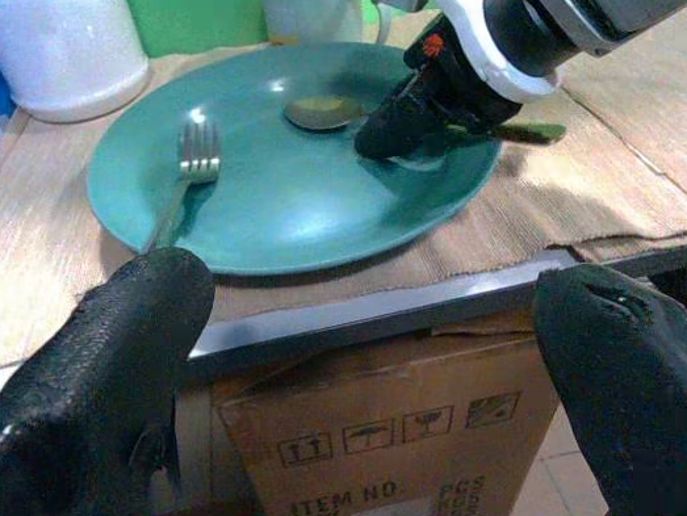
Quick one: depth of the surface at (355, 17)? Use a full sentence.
The distance from the camera to the surface at (355, 17) is 38.1 centimeters.
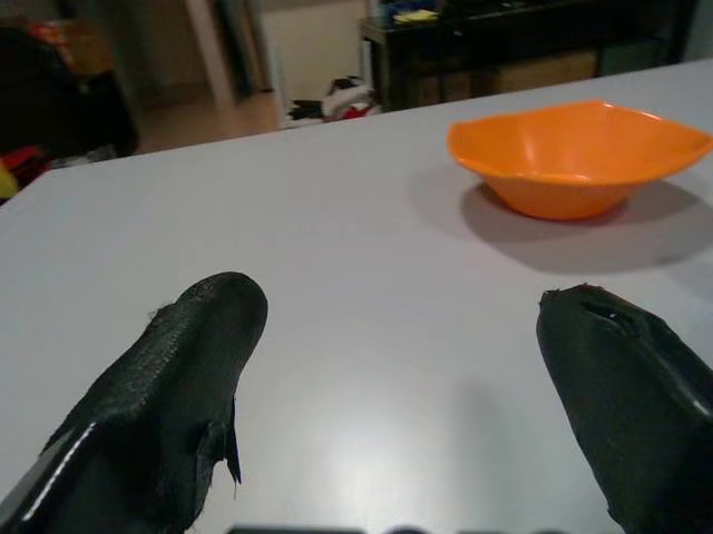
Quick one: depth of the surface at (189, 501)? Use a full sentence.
The distance from the camera to the surface at (189, 501) is 7.0 centimeters.
